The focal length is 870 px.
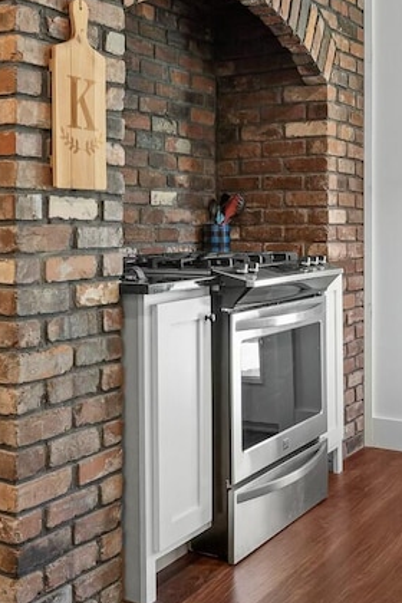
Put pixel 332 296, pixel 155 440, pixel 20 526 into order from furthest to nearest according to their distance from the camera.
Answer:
pixel 332 296 → pixel 155 440 → pixel 20 526

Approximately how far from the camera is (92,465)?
2224 millimetres

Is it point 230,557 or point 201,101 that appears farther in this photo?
point 201,101

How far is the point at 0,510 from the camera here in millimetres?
1991

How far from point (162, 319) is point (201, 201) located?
4.79 ft

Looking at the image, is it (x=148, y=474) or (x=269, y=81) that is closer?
(x=148, y=474)

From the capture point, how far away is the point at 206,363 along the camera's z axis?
8.40 feet

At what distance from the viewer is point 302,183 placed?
3575mm

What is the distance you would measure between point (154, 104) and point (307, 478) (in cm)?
152

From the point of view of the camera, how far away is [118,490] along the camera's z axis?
233cm

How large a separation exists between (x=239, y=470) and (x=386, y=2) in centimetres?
226

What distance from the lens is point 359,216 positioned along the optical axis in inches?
152

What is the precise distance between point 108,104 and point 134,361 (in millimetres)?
676

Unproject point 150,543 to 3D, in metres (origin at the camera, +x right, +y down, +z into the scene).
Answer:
(-0.13, 0.63, 2.34)

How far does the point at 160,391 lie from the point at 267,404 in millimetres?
624

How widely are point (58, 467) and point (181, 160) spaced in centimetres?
177

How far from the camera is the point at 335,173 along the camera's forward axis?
11.8ft

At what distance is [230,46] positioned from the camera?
3679 millimetres

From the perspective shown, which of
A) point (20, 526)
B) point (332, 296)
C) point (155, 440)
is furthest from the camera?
point (332, 296)

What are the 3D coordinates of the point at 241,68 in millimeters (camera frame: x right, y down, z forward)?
(176, -1004, 3673)

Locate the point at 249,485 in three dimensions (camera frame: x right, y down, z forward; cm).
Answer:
(15, 56, 273)

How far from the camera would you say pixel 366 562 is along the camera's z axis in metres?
2.68

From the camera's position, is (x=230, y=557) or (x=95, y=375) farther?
(x=230, y=557)
